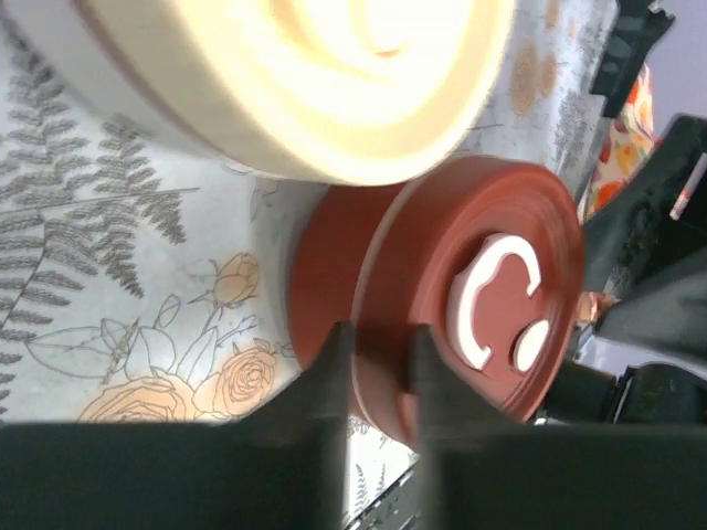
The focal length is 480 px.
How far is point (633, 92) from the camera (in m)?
0.488
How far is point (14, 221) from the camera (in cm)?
10.6
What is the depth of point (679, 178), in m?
0.233
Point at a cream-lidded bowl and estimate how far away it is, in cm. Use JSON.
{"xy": [319, 91], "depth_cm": 8.9}
